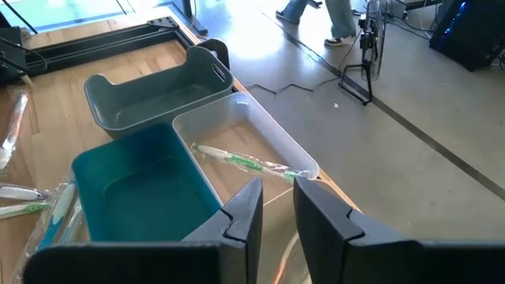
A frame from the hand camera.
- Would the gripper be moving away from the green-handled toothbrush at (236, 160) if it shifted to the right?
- yes
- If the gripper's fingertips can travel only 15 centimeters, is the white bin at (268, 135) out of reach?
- yes
